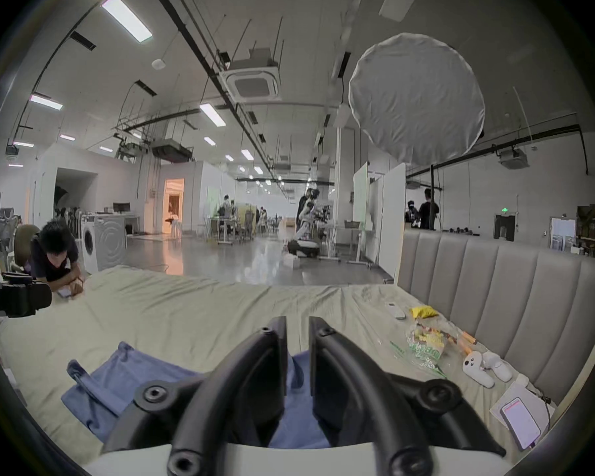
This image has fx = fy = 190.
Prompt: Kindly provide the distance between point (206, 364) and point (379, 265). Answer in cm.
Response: 348.8 centimeters.

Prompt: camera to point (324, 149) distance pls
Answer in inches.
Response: 274.2 inches.

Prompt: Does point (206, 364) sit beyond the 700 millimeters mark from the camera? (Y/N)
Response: N.

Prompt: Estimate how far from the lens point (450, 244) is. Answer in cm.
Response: 61.4 centimeters.

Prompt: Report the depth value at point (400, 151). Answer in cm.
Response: 102.0 centimeters.

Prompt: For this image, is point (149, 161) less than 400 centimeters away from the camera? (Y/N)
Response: N.

